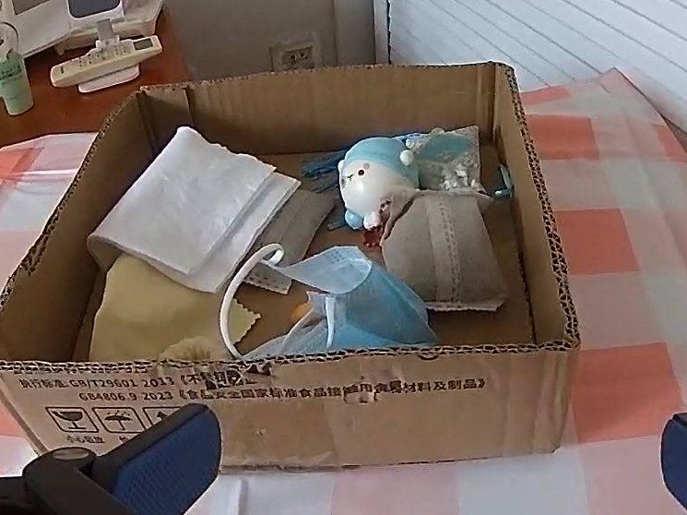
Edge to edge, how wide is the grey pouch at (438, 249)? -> 5.6 cm
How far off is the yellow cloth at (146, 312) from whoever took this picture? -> 31.2 cm
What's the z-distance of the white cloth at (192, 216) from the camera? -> 35.7 cm
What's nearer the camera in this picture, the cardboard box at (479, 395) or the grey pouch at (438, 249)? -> the cardboard box
